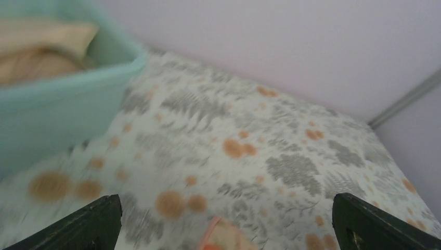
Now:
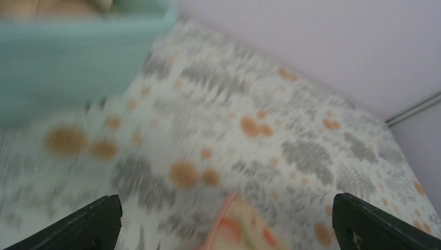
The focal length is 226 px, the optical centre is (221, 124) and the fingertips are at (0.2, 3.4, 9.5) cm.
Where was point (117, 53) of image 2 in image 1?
[91, 100]
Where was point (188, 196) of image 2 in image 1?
[175, 226]
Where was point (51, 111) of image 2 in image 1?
[34, 160]
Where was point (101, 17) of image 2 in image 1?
[76, 68]
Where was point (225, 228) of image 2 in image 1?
out of view
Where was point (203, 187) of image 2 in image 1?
[189, 215]
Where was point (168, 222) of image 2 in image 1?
out of view
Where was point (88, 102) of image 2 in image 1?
[71, 146]
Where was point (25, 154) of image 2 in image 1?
[9, 205]
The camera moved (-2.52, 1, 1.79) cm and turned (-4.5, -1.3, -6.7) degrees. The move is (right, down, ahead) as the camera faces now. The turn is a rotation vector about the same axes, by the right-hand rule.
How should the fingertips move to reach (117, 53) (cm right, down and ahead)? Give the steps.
Same point in image 1: (91, 100)
Lens distortion: small
Corrected for the turn = (91, 100) rotated by (4.5, 1.3, 6.7) degrees = (101, 68)
Shift in x = 101 - 117 = -16 px
Pixels from centre = 101 - 221 = -120 px
Depth = (focal length · move right - pixels from centre · move ahead) / shift = (226 · (-2.52) - (-120) · 1.79) / (-16) = (-569.52 - (-214.8)) / (-16) = -354.72 / (-16) = 22.2 cm
Right of the camera = (x - centre x) · depth / focal length = (117 - 221) · 22.2 / 226 = -10.2 cm
Down from the camera = (y - centre y) · depth / focal length = (53 - 124) · 22.2 / 226 = -7.0 cm
Offset = (right, down, depth) - fingertips = (-10.2, -7.0, 22.2) - (0.2, 3.4, 9.5) = (-10.4, -10.4, 12.7) cm
Between the fingers? no
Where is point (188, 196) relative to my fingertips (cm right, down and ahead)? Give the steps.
Same point in image 1: (175, 226)
Lens distortion: small, but the point shifts too little to triangulate reliably
Depth ≈ 29.4 cm
Right of the camera = (x - centre x) · depth / focal length = (188 - 221) · 29.4 / 226 = -4.3 cm
Down from the camera = (y - centre y) · depth / focal length = (196 - 124) · 29.4 / 226 = 9.4 cm
Offset = (right, down, depth) - fingertips = (-4.3, 9.4, 29.4) - (0.2, 3.4, 9.5) = (-4.5, 6.0, 19.9) cm
Between the fingers? no
